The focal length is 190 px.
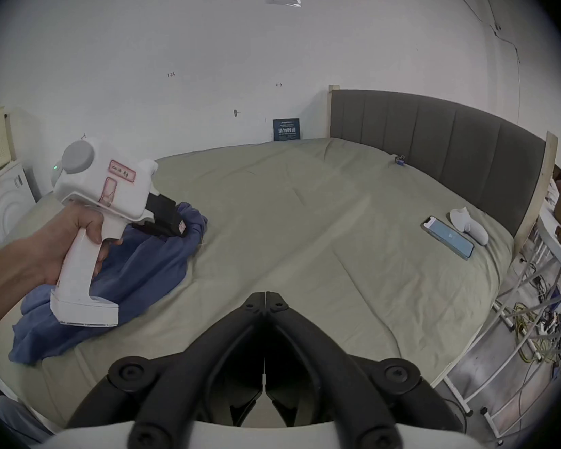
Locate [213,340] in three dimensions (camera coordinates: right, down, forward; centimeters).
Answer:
(-2.6, 4.7, 6.6)

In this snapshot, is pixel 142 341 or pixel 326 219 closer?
pixel 142 341

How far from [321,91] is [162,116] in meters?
0.976

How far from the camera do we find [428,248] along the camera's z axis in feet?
1.035

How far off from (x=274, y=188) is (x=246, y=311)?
1.464 feet

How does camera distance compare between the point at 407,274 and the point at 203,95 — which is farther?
the point at 203,95

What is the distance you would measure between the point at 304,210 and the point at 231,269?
211 millimetres

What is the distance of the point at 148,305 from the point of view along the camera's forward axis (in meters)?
0.225

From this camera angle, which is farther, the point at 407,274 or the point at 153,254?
the point at 407,274

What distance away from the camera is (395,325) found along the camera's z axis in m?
0.212

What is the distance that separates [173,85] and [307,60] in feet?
2.609

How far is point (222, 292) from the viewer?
0.262 metres

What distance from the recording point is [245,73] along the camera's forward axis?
0.839 meters

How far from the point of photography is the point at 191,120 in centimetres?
89.2

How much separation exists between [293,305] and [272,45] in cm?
124.2

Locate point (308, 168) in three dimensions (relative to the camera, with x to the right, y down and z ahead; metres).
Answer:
(0.095, -0.183, 0.616)

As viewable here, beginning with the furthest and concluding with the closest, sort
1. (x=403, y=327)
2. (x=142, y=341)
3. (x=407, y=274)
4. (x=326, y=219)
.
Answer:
(x=326, y=219) > (x=407, y=274) > (x=403, y=327) > (x=142, y=341)

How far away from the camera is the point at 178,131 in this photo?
0.897 m

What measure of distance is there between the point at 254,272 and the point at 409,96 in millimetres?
790

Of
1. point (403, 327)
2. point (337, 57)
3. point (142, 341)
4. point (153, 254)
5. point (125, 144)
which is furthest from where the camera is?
point (337, 57)

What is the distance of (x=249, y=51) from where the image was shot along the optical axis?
0.766 metres

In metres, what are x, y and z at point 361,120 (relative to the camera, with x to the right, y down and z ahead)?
(0.404, -0.499, 0.803)

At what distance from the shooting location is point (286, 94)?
38.67 inches
